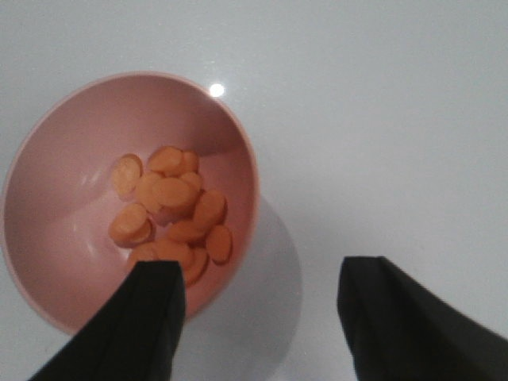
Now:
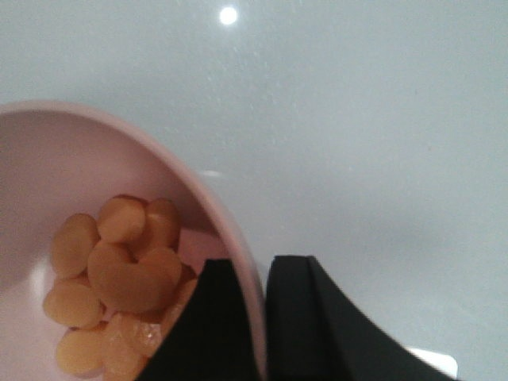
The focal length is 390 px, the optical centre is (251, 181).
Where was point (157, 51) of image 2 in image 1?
[165, 38]
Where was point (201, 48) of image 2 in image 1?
[195, 36]
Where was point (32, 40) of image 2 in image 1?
[78, 31]
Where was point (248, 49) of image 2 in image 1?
[226, 37]
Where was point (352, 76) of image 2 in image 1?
[292, 54]
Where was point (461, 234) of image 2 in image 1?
[359, 147]
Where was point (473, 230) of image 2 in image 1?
[366, 144]
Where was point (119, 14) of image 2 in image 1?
[141, 16]
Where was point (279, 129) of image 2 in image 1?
[244, 86]
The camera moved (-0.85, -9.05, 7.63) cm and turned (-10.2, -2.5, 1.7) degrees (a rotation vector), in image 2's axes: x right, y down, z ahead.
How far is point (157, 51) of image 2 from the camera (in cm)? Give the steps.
Match in image 1: (165, 38)
Lens distortion: small
Corrected for the turn = (165, 38) rotated by (10.2, 2.5, -1.7) degrees = (171, -43)
Parallax in y = -43 - 51 = -94 px
Pixels from centre = -43 - 181 = -224 px
Depth = (focal length × move down - pixels from centre × move ahead) / parallax = (390 × (-9.05) - (-224) × 7.63) / (-94) = (-3529.5 - (-1709.12)) / (-94) = -1820.38 / (-94) = 19.4 cm
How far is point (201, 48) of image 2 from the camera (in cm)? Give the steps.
Match in image 1: (195, 36)
Lens distortion: small
Corrected for the turn = (195, 36) rotated by (10.2, 2.5, -1.7) degrees = (202, -47)
Parallax in y = -47 - 48 = -95 px
Pixels from centre = -47 - 181 = -228 px
Depth = (focal length × move down - pixels from centre × move ahead) / parallax = (390 × (-9.05) - (-228) × 7.63) / (-95) = (-3529.5 - (-1739.64)) / (-95) = -1789.86 / (-95) = 18.8 cm
